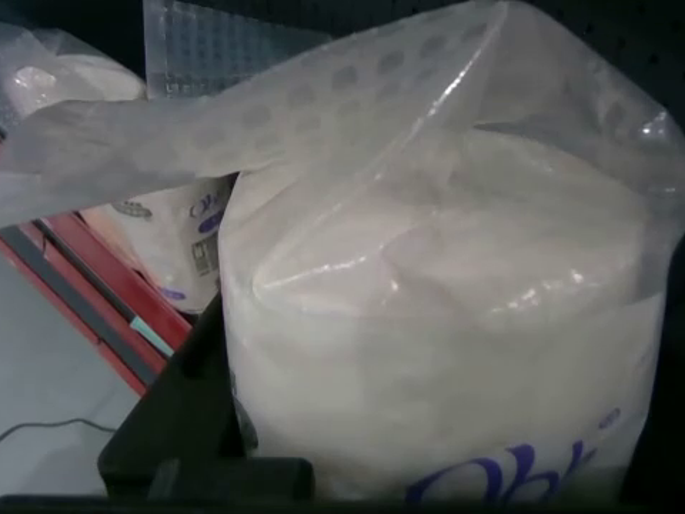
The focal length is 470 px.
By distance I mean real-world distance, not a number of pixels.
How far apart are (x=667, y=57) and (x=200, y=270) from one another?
37.0cm

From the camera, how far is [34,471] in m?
1.157

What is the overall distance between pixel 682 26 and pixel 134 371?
3.780ft

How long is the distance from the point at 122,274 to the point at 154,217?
167mm

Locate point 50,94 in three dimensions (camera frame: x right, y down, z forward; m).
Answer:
(-0.189, -0.105, 0.319)

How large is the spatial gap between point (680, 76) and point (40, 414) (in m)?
1.419

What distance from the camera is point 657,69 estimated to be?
1.062 feet

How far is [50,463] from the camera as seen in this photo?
116.2 centimetres

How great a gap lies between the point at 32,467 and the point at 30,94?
1.164 meters

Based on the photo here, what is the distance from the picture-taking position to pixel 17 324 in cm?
128.5

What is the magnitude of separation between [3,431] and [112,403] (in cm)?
25.1

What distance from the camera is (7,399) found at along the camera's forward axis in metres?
1.223

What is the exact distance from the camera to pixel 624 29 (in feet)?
1.070

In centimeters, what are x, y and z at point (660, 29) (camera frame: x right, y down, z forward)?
(22.1, -15.9, 31.2)

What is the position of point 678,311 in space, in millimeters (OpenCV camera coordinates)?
(299, 49, 399)

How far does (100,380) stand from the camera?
1230 millimetres

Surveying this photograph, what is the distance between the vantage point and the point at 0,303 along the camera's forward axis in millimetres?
1306

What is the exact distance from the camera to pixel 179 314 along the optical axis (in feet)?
1.347
